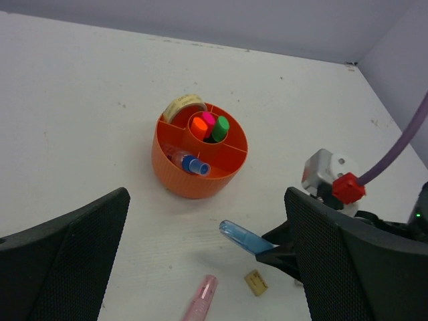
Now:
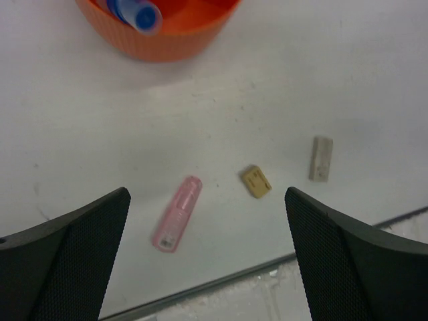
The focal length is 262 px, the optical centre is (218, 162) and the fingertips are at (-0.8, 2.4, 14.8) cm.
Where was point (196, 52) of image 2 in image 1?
[215, 192]
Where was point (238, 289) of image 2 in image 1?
out of view
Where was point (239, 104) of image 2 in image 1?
[240, 227]
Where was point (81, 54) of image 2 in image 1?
[145, 192]
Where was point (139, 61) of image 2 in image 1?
[180, 197]
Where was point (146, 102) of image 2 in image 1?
[182, 222]
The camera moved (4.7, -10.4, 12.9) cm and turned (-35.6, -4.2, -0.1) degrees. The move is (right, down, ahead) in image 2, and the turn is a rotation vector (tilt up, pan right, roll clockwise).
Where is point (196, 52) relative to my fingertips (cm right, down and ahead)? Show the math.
In image 1: (215, 192)
Lens distortion: small
Corrected for the turn = (215, 192) rotated by (35.6, 4.2, 0.1) degrees = (236, 16)
Shift in x = 236 − 196 = 40 px
Pixels from centre = 236 − 218 = 18 px
Depth = (focal length × move right − pixels from centre × move ahead) / shift = (262 × 4.7 − 18 × 12.9) / 40 = (1231.4 − 232.2) / 40 = 999.2 / 40 = 25.0 cm
Right of the camera = (x − centre x) × depth / focal length = (196 − 218) × 25.0 / 262 = -2.1 cm
Down from the camera = (y − centre y) × depth / focal length = (52 − 162) × 25.0 / 262 = -10.5 cm
Offset = (right, down, depth) − fingertips = (-2.1, -10.5, 25.0) − (-0.8, 2.4, 14.8) = (-1.3, -12.9, 10.2) cm
Between the fingers? no
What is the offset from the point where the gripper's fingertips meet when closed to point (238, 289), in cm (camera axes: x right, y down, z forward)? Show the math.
In image 1: out of view, so can't triangulate
Depth ≈ 30.2 cm
Right of the camera ≈ 2.3 cm
Down from the camera ≈ 14.8 cm
Offset = (right, down, depth) − fingertips = (2.3, 14.8, 30.2) − (-0.8, 2.4, 14.8) = (3.1, 12.4, 15.4) cm
Between the fingers? no
